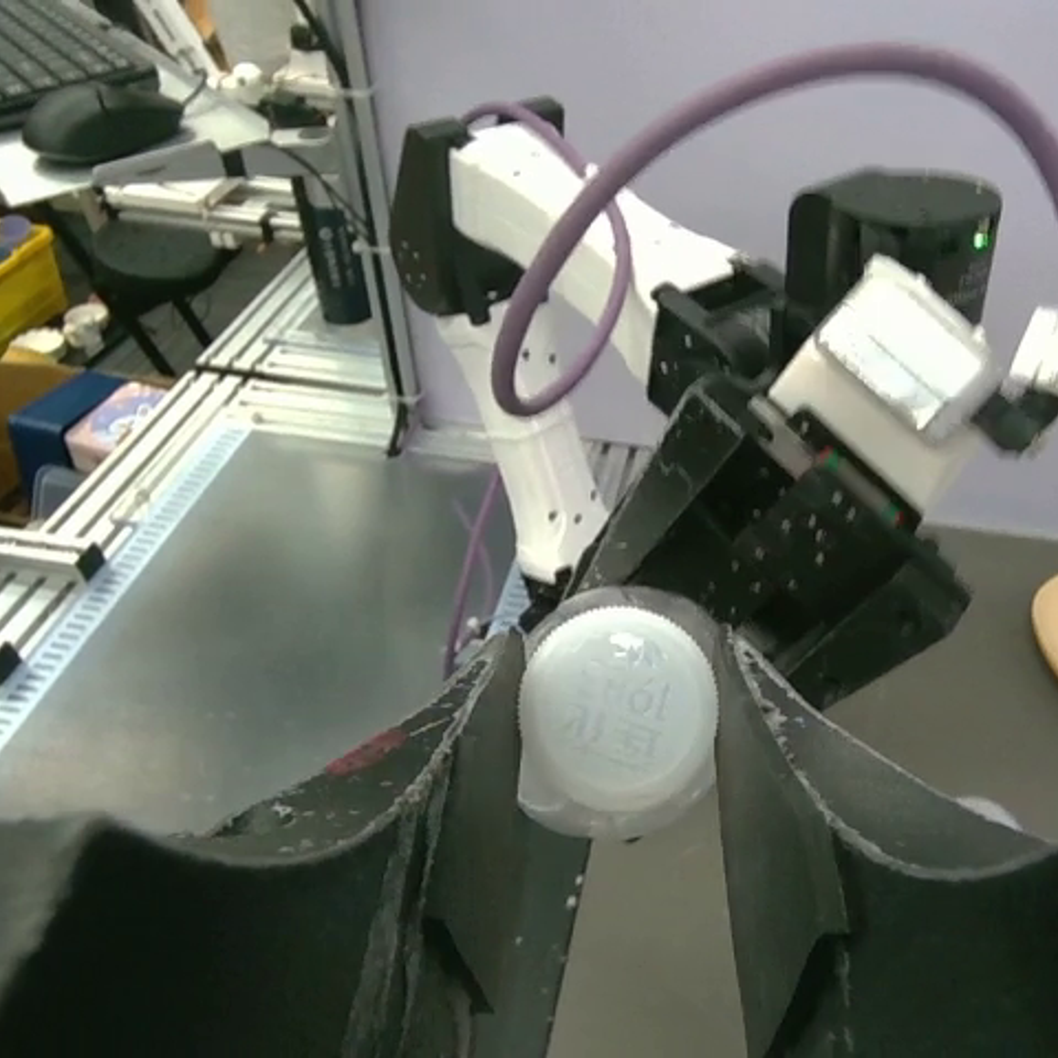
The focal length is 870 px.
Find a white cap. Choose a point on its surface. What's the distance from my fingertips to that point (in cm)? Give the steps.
Where the fingertips would meet: pixel (621, 653), depth ≈ 14.9 cm
White cap: pixel (616, 684), depth ≈ 13.1 cm
Ahead = object depth - fingertip depth = 13.1 - 14.9 = -1.8 cm
Right of the fingertips ≈ 0.0 cm
Down from the fingertips ≈ 0.2 cm
Total distance = √(ahead² + right² + down²) = √((-1.8)² + 0.0² + 0.2²) = 1.8 cm
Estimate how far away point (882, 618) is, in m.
0.245
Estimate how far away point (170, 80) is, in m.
0.638
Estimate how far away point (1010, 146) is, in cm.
67.8
